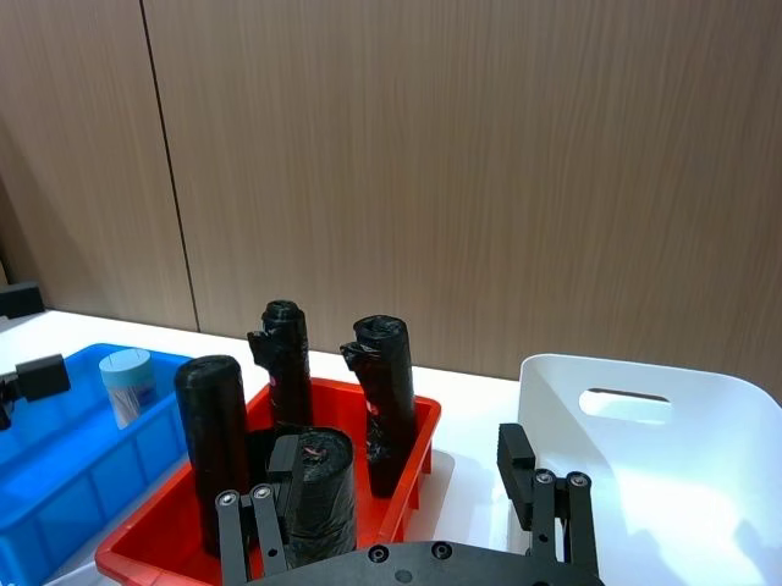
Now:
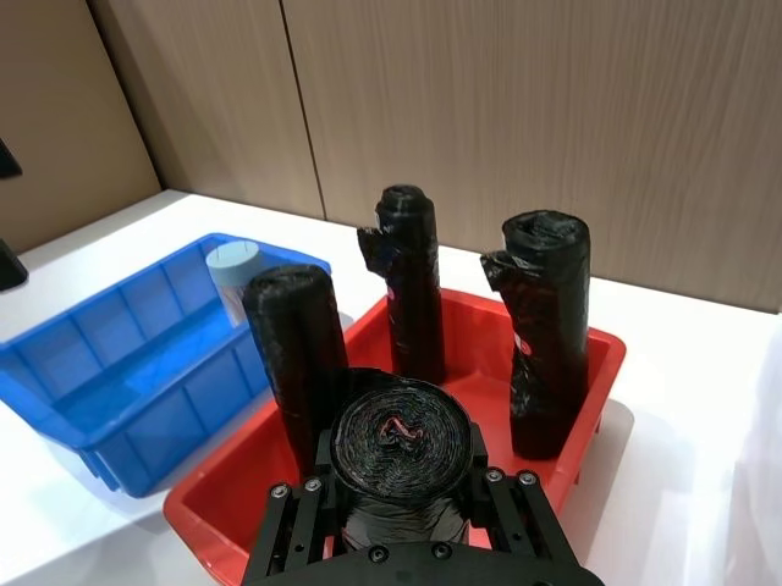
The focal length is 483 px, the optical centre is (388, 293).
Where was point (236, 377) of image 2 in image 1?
[134, 465]
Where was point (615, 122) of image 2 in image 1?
[425, 256]
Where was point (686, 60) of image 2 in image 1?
[462, 220]
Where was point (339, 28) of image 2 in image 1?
[219, 179]
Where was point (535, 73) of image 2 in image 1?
[370, 222]
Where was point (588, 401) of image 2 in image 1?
[417, 444]
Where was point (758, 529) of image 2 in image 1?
hidden
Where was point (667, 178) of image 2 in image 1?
[463, 294]
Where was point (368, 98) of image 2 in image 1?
[242, 232]
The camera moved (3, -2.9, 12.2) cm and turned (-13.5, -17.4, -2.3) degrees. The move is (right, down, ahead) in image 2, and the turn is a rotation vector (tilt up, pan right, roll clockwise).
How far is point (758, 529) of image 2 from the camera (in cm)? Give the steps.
Match in image 1: hidden, so can't triangulate
Depth ≈ 27.0 cm
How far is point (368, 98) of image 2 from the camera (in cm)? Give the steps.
Match in image 1: (242, 232)
Lens distortion: small
Corrected for the turn = (242, 232) rotated by (13.5, 17.4, 2.3) degrees = (394, 112)
Disparity in x = 394 - 368 = 26 px
Pixels from centre = 394 - 388 = 6 px
Depth = (focal length · move right - pixels from centre · move ahead) / disparity = (483 · 3 - 6 · 12.2) / 26 = (1449 - 73.2) / 26 = 1375.8 / 26 = 52.9 cm
